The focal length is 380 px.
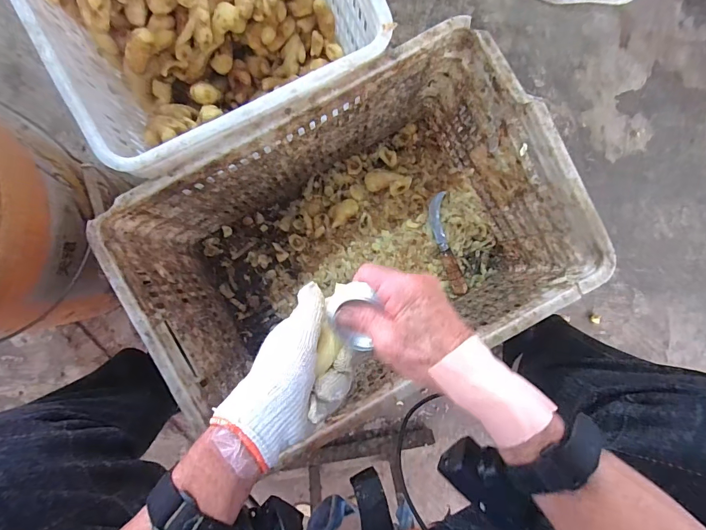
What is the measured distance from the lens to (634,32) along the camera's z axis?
0.733 m

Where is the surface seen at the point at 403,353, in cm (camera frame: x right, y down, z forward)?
(3.6, 6.2, 26.3)

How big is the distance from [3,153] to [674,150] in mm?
1038

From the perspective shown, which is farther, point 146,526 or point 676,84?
point 676,84

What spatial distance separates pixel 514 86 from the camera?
0.431m

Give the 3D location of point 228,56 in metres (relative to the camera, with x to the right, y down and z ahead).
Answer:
(-0.192, -0.321, 0.582)

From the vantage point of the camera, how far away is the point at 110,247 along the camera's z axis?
1.422 feet

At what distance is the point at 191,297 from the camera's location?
56.3 cm

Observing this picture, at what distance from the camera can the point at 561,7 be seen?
0.718 m

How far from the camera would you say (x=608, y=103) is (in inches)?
28.54

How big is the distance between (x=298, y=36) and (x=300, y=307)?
1.579 feet

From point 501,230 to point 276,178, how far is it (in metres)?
0.387

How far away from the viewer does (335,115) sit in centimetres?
47.7

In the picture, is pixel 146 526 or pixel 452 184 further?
pixel 452 184

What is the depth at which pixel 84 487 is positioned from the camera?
278 millimetres

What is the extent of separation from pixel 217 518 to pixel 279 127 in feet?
1.235

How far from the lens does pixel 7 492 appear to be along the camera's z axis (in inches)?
9.59

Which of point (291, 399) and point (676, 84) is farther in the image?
point (676, 84)

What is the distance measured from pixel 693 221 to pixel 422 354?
0.793 metres

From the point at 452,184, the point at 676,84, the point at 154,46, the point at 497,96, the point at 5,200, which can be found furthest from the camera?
the point at 676,84

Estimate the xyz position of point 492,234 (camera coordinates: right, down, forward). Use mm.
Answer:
(253, -55, 683)

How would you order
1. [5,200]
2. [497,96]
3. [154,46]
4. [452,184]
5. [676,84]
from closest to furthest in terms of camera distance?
1. [5,200]
2. [497,96]
3. [154,46]
4. [452,184]
5. [676,84]

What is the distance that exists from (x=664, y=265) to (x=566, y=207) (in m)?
0.445
